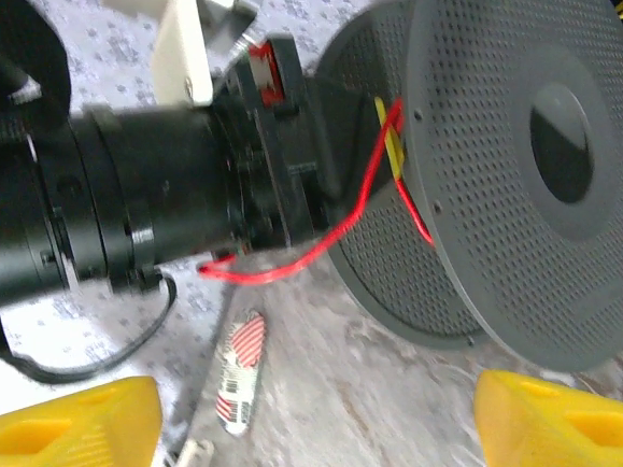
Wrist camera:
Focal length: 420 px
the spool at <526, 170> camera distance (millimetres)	161
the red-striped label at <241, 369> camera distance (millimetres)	563
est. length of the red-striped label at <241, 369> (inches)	6
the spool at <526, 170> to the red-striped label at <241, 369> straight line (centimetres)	49
